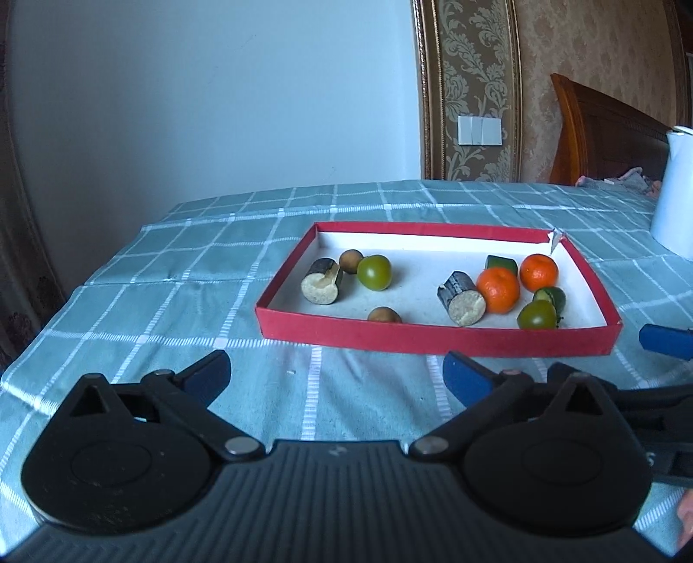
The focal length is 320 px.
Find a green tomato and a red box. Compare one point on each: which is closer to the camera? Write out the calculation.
Green tomato: pixel (374, 272), depth ≈ 30.8 cm
Red box: pixel (424, 253), depth ≈ 38.1 cm
Depths: 30.8 < 38.1
Closer: green tomato
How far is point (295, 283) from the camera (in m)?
0.333
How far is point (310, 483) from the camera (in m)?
0.049
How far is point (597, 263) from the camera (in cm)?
33.4
